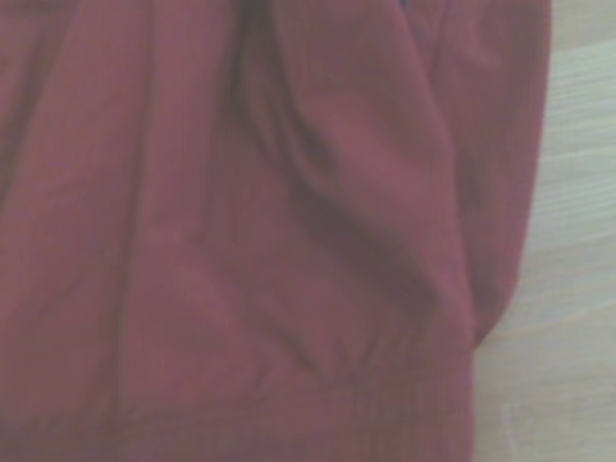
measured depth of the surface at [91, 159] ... 25.6 centimetres.
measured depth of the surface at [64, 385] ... 23.6 centimetres.
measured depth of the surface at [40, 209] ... 25.3 centimetres.
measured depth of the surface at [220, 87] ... 26.6 centimetres.
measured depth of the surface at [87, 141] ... 25.8 centimetres.
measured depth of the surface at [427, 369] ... 22.6 centimetres.
